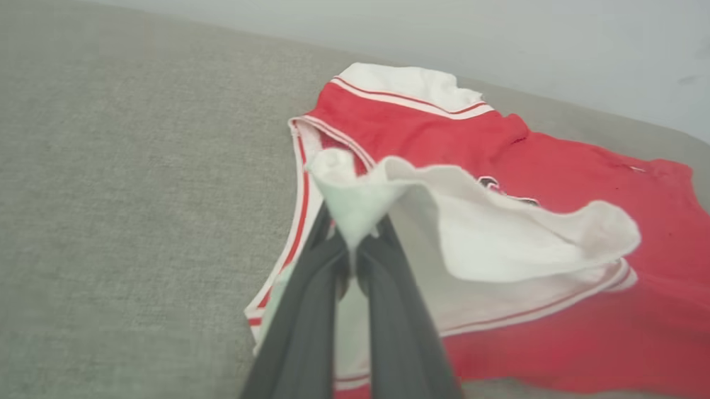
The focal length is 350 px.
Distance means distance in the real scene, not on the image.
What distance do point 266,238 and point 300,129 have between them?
99 mm

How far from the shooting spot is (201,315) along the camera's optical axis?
187 mm

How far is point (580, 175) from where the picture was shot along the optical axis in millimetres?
335

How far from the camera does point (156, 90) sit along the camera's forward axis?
10.72 inches

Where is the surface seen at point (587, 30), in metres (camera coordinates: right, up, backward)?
(0.393, 0.286, -0.539)

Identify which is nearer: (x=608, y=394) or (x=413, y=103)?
(x=608, y=394)

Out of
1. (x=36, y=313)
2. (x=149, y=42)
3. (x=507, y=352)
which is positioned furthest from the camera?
(x=149, y=42)

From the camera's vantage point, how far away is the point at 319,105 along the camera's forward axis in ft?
0.967

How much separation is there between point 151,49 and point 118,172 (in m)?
0.151

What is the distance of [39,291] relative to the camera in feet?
0.577

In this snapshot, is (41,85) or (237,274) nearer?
(237,274)

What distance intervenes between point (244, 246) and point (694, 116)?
988 mm

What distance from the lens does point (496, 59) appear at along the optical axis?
22.89 inches

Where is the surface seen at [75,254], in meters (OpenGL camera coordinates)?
(-0.149, -0.029, -0.189)

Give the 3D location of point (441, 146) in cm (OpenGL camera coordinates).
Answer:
(7.5, 4.7, -29.8)

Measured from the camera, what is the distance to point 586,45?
0.563 metres

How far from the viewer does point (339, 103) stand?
299mm

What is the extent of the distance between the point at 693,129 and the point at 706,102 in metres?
0.084

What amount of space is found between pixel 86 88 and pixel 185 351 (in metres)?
0.216

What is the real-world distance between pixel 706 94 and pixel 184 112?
38.35 inches

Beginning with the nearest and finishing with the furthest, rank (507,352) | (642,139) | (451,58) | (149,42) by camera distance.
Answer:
1. (507,352)
2. (149,42)
3. (642,139)
4. (451,58)

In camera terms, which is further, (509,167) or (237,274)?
(509,167)

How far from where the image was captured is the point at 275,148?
262 millimetres
